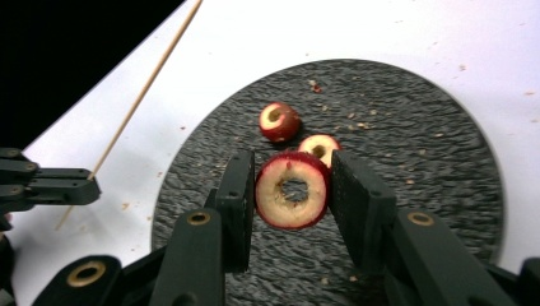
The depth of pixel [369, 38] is ten inches.
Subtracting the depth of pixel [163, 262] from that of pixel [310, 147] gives five inches.
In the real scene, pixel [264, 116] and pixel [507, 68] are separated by six inches, point to point.
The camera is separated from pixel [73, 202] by eight inches.
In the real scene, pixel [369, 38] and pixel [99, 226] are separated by twelve inches, point to point.
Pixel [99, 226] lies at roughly ten inches from the camera.
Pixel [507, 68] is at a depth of seven inches.
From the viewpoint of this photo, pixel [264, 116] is eight inches away.
